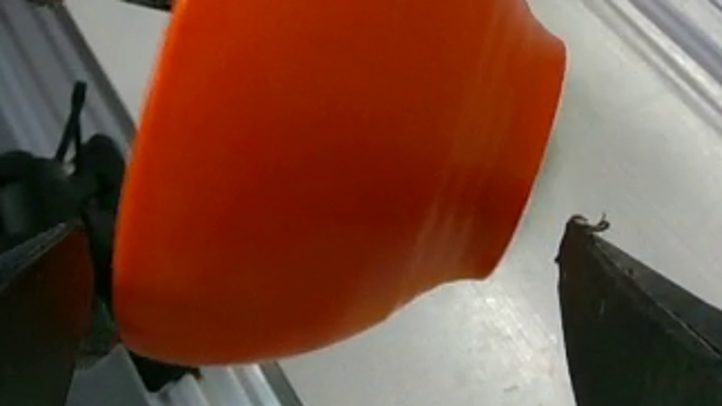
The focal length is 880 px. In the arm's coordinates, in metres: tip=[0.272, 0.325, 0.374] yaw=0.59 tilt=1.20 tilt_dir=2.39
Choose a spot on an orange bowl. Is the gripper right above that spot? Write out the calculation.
Orange bowl: at (357, 85)
Where the gripper would land: (320, 247)
Offset right in the image ≈ 0.022 m
Offset up in the image ≈ 0.018 m
Image right, in the arm's axes = (cos(yaw), sin(yaw)) = (cos(0.59), sin(0.59)) = (0.831, 0.556)
Image up, in the arm's axes = (-sin(yaw), cos(yaw)) = (-0.556, 0.831)
Move = offset right · image right + offset up · image up = 0.022 · (0.831, 0.556) + 0.018 · (-0.556, 0.831) = (0.008, 0.027) m
Goal = tip + move = (0.272, 0.325) + (0.008, 0.027) = (0.280, 0.352) m
Distance to move = √(0.008² + 0.027²) = 0.028 m
Lined up (within 0.02 m)? 0.028 ≥ 0.02, so no
